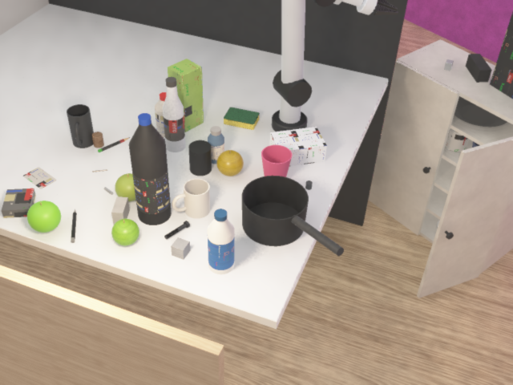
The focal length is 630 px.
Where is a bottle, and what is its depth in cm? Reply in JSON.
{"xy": [150, 172], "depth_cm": 151.4}
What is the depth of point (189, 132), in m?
1.942
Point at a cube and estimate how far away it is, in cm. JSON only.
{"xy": [180, 248], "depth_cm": 152.5}
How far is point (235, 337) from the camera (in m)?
2.248
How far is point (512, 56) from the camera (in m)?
2.125
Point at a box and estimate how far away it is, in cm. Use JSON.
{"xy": [18, 202], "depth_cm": 164.0}
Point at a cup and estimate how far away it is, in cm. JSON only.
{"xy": [276, 156], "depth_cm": 177.6}
